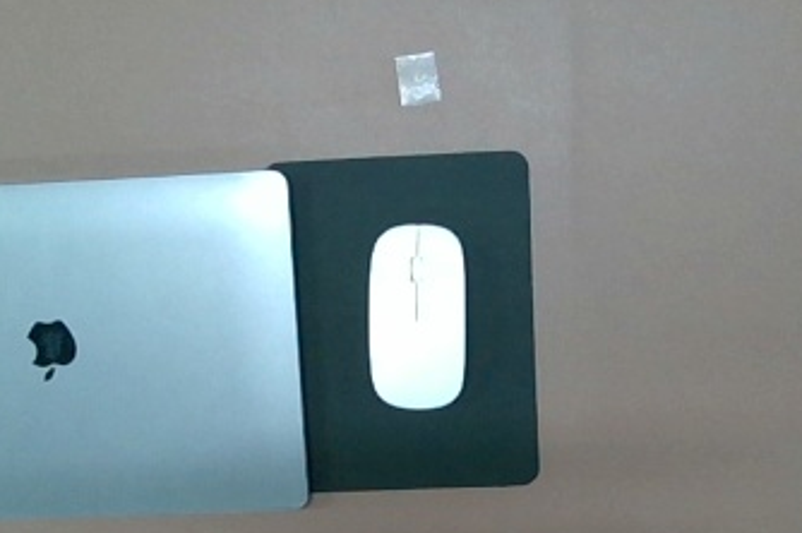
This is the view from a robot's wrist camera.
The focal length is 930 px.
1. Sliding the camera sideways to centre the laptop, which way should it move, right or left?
left
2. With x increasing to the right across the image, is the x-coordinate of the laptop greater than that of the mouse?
no
